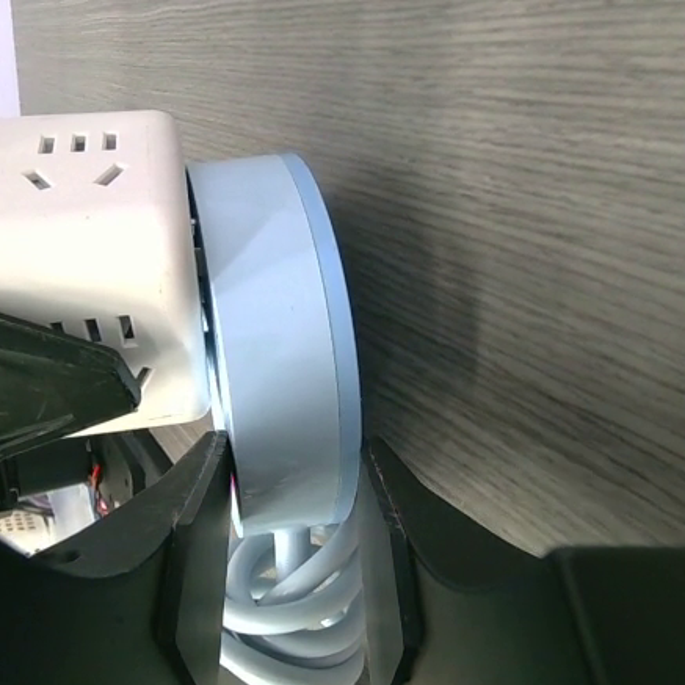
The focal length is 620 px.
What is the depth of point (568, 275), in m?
0.120
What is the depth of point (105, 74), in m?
0.341
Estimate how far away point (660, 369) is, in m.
0.108
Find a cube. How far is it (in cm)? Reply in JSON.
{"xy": [57, 235], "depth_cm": 10.7}
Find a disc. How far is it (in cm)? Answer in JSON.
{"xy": [276, 314], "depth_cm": 12.6}
